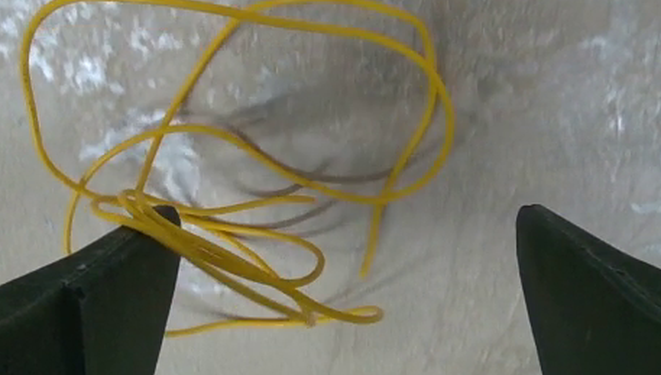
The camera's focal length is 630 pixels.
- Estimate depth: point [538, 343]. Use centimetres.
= 13.4
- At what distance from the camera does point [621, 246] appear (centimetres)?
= 17.0
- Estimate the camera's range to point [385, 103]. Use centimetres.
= 16.0
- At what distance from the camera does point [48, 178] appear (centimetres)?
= 18.3
